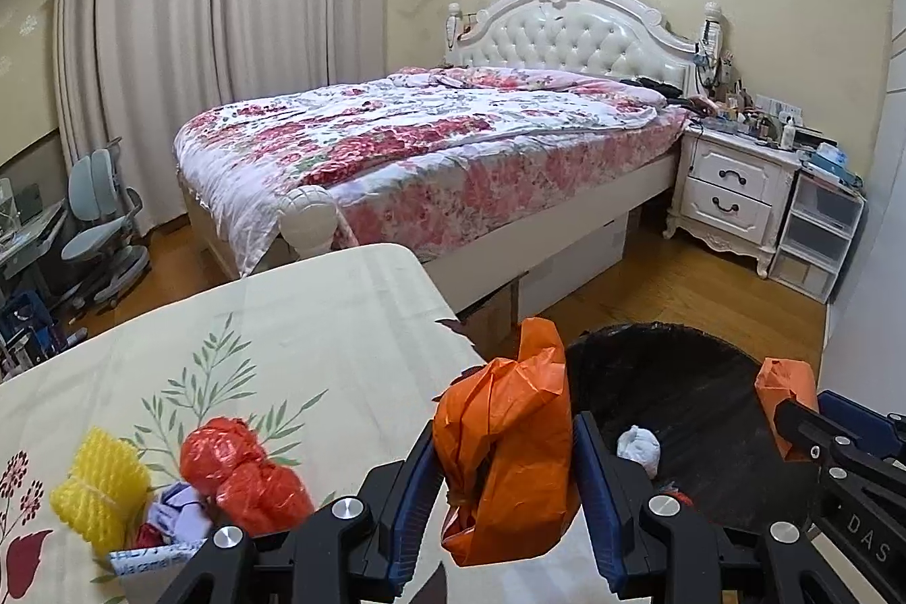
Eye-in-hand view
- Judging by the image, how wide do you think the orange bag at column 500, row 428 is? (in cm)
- ~3.4 cm
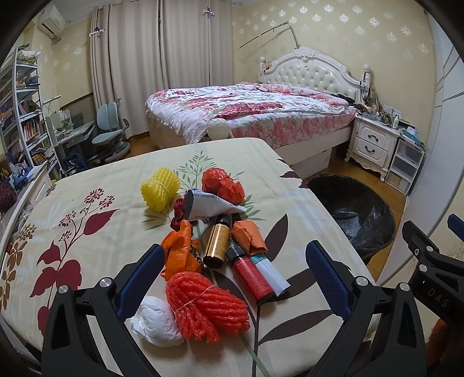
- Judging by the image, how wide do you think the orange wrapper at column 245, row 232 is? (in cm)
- ~2.9 cm
